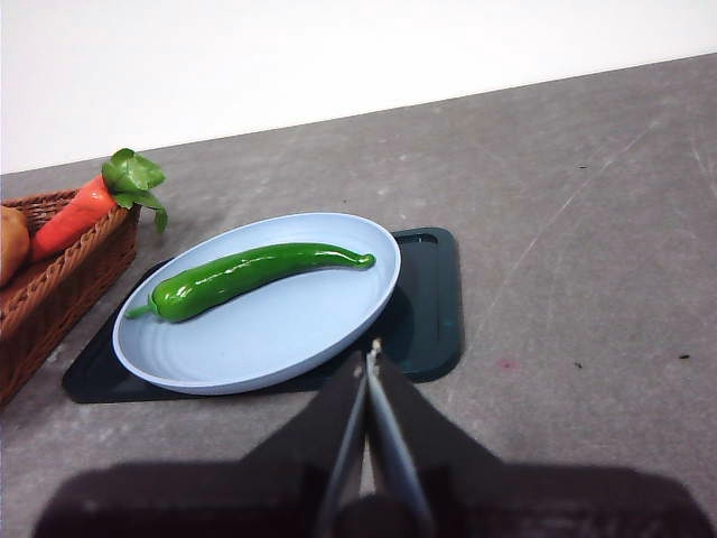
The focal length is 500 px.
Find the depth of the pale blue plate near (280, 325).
343 mm

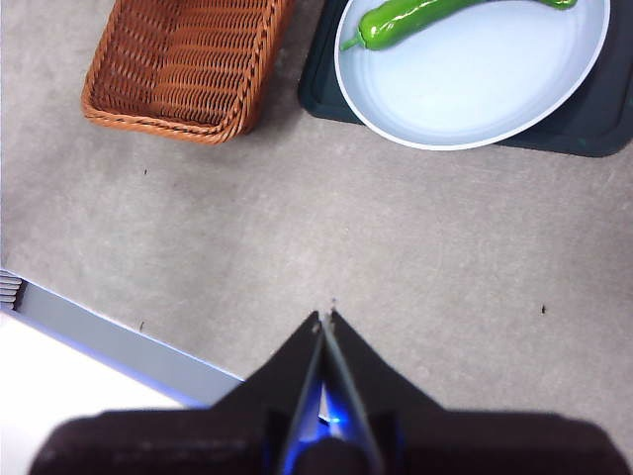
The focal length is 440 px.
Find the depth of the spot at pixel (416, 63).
371 mm

